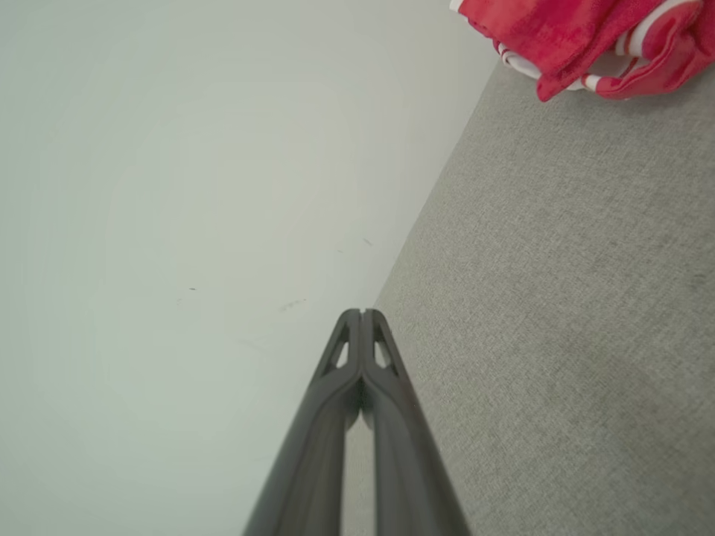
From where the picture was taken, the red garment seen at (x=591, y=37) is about 153 mm away.
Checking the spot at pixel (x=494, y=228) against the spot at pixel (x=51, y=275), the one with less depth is the spot at pixel (x=494, y=228).
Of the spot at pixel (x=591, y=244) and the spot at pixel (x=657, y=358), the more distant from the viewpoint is the spot at pixel (x=591, y=244).
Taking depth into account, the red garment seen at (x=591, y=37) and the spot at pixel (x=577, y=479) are 185 mm apart.
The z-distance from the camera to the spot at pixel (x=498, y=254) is 237 mm.
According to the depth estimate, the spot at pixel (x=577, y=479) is 140 mm from the camera.
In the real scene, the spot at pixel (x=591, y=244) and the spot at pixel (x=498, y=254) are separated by 69 mm, point to point.
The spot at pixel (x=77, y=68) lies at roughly 407 mm from the camera.
